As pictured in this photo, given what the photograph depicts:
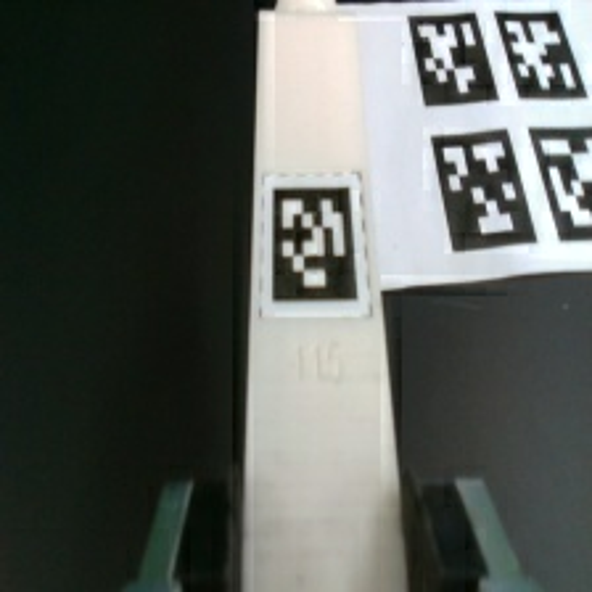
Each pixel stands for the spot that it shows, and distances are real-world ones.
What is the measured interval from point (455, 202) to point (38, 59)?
25.7cm

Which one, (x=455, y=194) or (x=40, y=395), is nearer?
(x=40, y=395)

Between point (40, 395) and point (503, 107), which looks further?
point (503, 107)

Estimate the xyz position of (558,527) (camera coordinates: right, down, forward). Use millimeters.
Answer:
(114, 58, 184)

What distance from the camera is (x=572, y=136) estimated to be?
0.26m

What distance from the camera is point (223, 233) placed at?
0.727 feet

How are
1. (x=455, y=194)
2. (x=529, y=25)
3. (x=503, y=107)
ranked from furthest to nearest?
(x=529, y=25) > (x=503, y=107) > (x=455, y=194)

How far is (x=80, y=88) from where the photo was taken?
0.827ft

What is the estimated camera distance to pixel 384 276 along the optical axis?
21.9 cm

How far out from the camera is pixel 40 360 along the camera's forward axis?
0.646 ft

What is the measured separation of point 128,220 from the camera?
22.3 centimetres

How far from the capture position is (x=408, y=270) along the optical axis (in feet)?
0.72

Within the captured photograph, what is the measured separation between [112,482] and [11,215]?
0.354ft

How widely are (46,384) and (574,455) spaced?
246 mm

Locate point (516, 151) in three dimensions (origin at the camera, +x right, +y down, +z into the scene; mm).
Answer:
(130, -47, 253)

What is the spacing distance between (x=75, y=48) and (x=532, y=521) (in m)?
0.29

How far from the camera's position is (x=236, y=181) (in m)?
0.23

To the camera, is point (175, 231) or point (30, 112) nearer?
point (175, 231)

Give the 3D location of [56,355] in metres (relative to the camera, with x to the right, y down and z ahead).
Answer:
(-0.115, 0.017, 0.198)

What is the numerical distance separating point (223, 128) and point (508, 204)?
16.7 centimetres

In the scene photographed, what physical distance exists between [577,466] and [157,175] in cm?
22.7

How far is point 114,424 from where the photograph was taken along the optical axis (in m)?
0.19

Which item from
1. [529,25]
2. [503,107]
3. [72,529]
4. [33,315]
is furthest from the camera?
[529,25]
